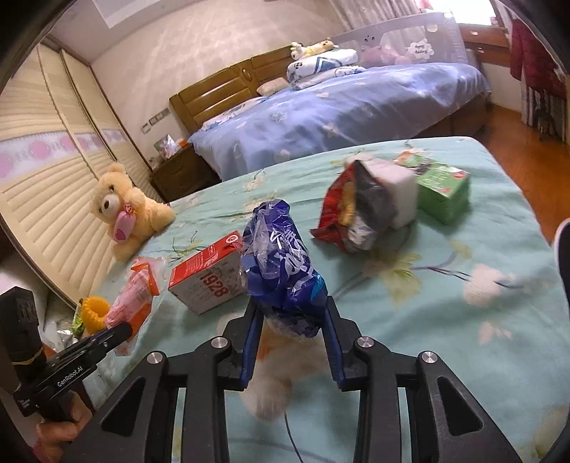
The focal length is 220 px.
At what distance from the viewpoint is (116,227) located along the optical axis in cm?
37.3

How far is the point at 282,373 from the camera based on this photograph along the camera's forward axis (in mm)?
134

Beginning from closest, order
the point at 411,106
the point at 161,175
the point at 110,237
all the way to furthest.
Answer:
the point at 110,237 < the point at 411,106 < the point at 161,175

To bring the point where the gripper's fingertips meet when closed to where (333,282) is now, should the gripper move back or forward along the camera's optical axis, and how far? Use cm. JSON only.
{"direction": "forward", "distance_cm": 4.2}

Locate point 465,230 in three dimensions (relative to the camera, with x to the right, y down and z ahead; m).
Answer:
(0.150, -0.013, 0.144)

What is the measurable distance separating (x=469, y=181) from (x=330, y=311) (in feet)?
0.576

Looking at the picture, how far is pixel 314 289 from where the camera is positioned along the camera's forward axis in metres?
0.097

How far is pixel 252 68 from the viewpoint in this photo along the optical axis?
1.802 meters

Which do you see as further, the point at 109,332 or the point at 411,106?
the point at 411,106

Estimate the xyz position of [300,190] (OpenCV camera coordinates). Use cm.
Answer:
(1.4, -7.4, 29.1)

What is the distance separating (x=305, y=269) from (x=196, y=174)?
2.129 metres

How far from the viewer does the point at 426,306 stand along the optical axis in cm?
12.3

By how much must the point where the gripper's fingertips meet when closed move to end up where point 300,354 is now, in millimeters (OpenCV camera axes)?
(6, 39, 11)

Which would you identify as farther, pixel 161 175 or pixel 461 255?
pixel 161 175

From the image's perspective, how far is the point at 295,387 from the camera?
123 mm

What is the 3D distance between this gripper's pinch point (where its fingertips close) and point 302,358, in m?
0.043

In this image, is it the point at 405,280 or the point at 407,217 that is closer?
the point at 405,280

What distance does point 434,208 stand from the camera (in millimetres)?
160

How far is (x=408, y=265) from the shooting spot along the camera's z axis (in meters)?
0.151

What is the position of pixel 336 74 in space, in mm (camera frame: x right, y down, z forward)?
(346, -1273, 1252)

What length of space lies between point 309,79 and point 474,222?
1697mm

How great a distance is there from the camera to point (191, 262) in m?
0.197

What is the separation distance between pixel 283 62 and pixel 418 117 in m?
2.190

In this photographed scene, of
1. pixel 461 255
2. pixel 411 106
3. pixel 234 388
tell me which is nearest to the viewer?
pixel 234 388

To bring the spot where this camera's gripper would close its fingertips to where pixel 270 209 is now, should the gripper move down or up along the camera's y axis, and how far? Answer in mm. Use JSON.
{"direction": "up", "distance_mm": 60}

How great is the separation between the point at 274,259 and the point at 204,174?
2.132 metres

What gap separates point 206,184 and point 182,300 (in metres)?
2.042
